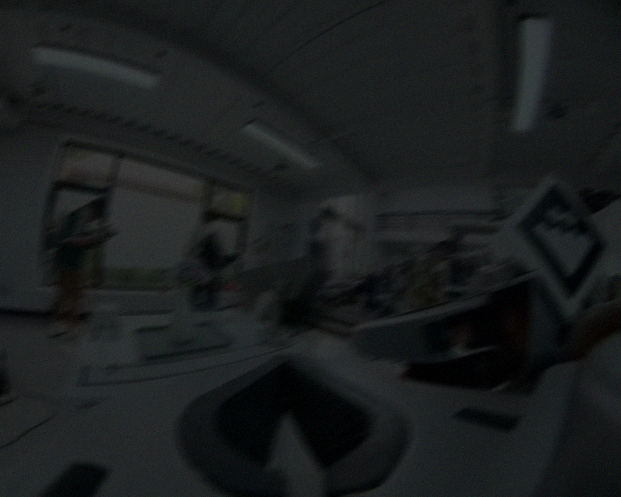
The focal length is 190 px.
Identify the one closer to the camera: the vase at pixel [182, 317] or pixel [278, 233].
The vase at pixel [182, 317] is closest.
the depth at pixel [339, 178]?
The camera is 3.79 m from pixel [339, 178].
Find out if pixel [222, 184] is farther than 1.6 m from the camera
yes
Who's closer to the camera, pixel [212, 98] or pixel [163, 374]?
Pixel [163, 374] is closest.
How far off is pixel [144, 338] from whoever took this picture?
Roughly 0.48 m from the viewpoint.
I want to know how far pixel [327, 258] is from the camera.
I'd estimate 4.96 m.
